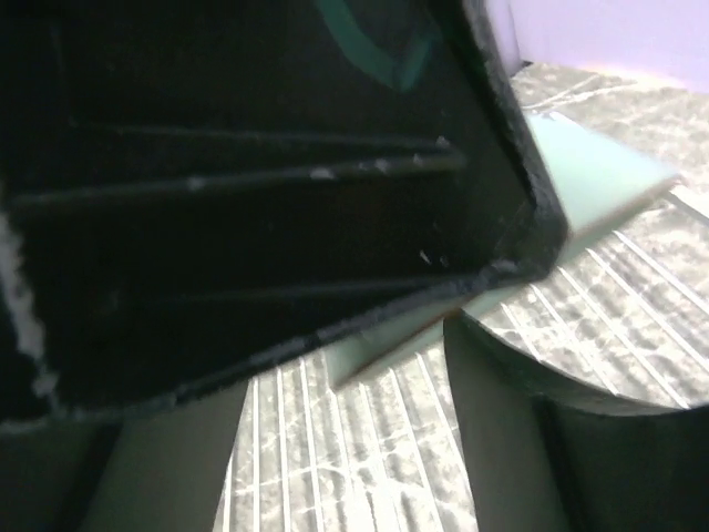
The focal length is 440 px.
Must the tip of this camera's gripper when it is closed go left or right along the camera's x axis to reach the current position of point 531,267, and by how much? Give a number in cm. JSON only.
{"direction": "right", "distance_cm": 3.5}

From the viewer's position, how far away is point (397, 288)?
0.064 metres

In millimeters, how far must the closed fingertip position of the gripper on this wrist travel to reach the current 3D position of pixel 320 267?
96

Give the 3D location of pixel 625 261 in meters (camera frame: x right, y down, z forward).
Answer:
(0.206, -0.002, 0.339)

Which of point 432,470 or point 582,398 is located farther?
point 432,470

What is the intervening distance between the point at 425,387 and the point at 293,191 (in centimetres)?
31.9

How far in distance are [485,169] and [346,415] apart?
0.332 m

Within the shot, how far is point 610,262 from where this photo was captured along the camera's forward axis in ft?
1.128

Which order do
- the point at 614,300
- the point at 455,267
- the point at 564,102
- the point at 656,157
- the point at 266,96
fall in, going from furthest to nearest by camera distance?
the point at 564,102, the point at 656,157, the point at 614,300, the point at 455,267, the point at 266,96

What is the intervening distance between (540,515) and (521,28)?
2.299 ft

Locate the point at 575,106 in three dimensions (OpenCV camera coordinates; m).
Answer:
(0.246, -0.181, 0.500)

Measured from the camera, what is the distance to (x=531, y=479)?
72 millimetres

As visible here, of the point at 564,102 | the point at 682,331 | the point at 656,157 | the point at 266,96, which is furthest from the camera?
the point at 564,102

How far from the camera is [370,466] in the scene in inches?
12.68

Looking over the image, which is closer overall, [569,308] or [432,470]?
[432,470]

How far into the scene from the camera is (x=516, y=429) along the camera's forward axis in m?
0.079

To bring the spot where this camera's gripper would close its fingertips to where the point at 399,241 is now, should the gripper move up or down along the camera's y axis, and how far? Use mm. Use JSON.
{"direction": "up", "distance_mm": 22}

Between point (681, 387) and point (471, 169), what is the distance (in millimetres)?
285

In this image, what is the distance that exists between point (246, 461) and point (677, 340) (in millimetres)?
344

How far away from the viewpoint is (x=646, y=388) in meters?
0.271

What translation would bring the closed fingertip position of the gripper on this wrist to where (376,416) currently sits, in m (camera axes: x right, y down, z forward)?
(0.016, 0.103, 0.198)

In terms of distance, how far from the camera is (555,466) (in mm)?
63

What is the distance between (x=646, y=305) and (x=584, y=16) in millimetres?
386

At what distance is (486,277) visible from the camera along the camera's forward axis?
72 millimetres

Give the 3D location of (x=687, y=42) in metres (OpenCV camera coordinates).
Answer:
(0.314, -0.214, 0.418)

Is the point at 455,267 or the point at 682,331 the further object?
the point at 682,331

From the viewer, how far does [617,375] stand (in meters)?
0.285
